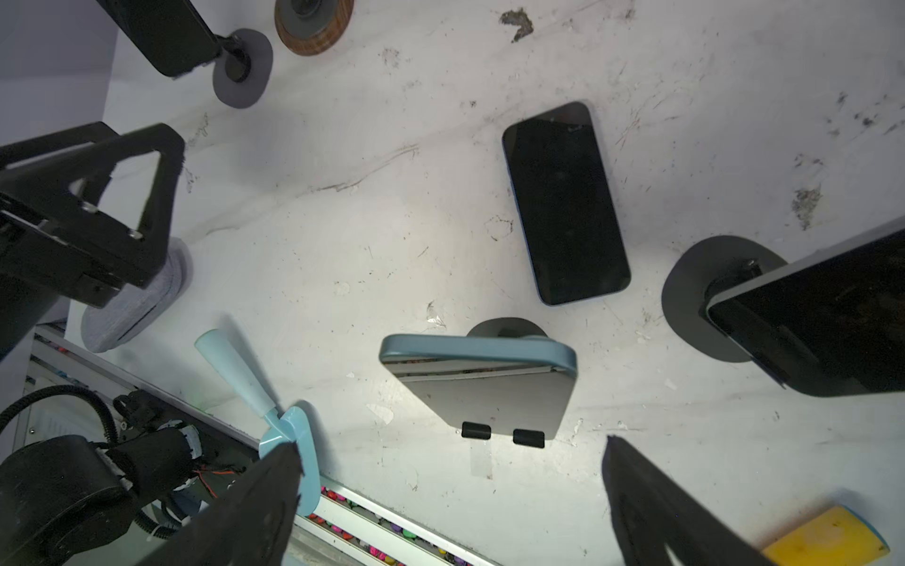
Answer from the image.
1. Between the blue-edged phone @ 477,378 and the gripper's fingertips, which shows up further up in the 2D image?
In the 2D image, the blue-edged phone @ 477,378 appears further up.
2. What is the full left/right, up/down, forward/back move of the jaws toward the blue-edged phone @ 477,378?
The move is 1.2cm right, 0.4cm up and 2.5cm forward.
